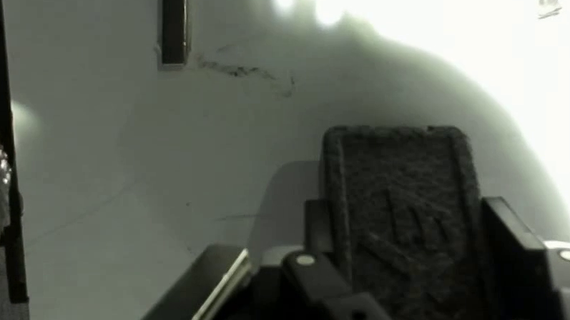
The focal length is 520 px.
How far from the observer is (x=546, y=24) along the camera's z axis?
0.20 m

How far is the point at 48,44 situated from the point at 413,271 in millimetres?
174

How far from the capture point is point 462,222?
0.15 m

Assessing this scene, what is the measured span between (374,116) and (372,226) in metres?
0.06

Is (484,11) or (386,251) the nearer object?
(386,251)

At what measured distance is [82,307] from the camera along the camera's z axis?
21.0 cm

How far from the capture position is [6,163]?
257 millimetres

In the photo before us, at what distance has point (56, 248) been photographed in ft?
0.70

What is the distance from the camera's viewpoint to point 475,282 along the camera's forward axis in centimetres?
14.4

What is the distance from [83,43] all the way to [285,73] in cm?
8.5

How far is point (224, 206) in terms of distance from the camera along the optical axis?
8.10 inches

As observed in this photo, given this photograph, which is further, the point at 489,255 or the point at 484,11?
the point at 484,11

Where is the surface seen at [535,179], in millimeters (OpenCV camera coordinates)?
(93, 7, 189)

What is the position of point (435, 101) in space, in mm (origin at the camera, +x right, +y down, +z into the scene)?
(58, -22, 198)

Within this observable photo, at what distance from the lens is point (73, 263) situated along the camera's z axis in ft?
0.70
